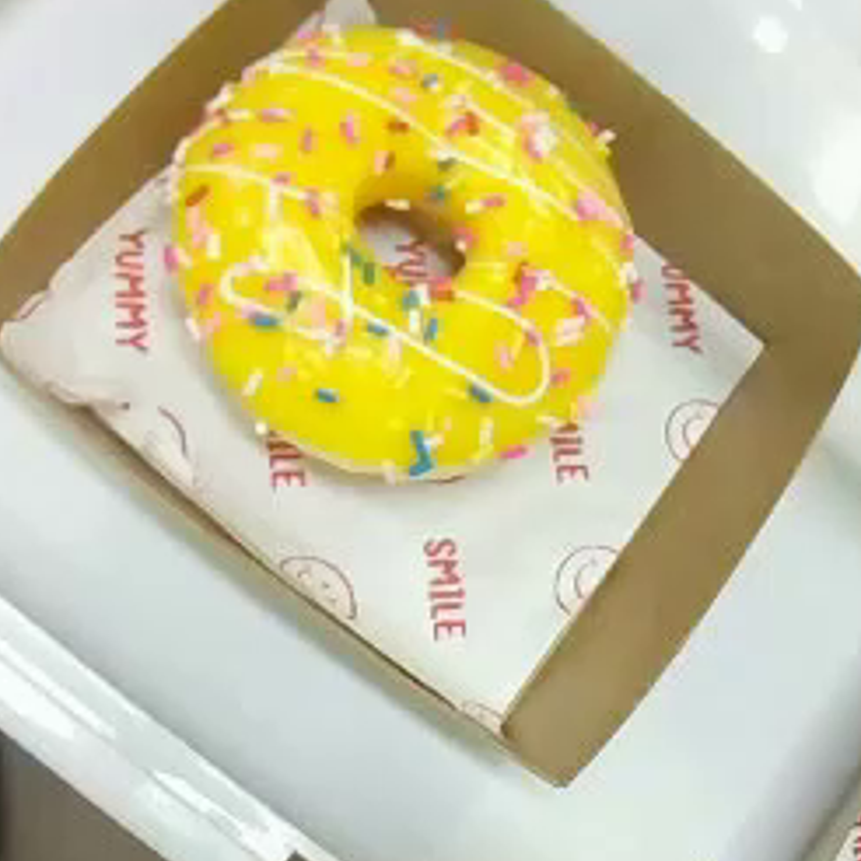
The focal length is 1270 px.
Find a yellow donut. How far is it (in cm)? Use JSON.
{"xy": [390, 379], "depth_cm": 22.5}
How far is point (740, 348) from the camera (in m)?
0.281
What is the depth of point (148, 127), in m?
0.239
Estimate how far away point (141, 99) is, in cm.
23.2
